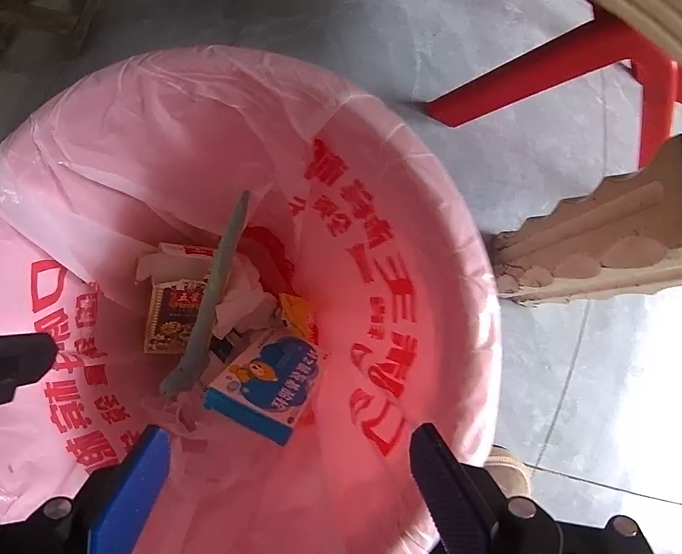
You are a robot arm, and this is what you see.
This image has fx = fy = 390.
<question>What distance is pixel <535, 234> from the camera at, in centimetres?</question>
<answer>32.7 centimetres</answer>
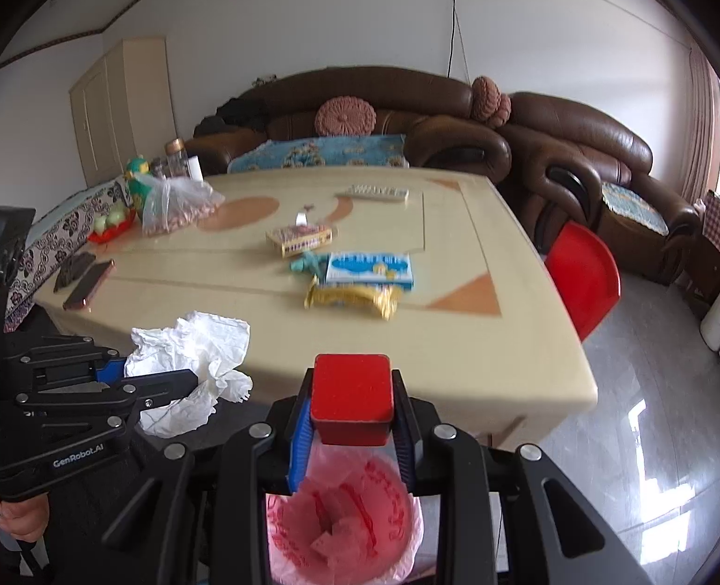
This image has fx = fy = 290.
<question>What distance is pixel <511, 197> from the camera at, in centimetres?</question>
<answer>128.8 centimetres</answer>
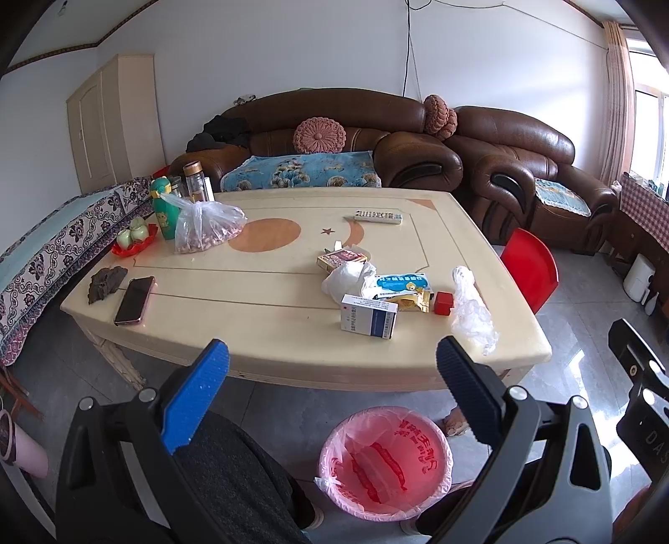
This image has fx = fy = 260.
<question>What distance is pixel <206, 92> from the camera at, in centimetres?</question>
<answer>181.1 centimetres</answer>
